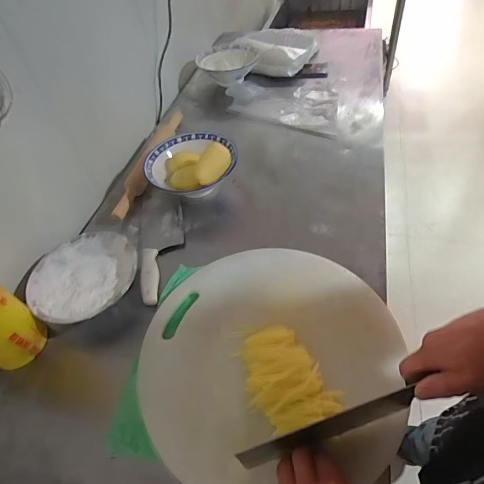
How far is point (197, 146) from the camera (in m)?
0.689
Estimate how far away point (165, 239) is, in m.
0.649
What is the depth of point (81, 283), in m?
0.568
